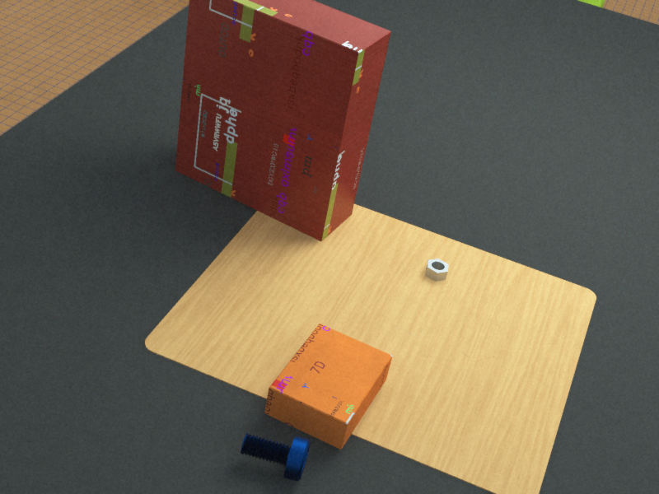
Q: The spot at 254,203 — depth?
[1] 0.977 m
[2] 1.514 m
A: 1
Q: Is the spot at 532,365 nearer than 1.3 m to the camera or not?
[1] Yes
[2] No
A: 1
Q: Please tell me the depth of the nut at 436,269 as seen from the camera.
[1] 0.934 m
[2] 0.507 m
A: 1
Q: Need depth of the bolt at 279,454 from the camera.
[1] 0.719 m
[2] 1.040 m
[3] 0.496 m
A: 1
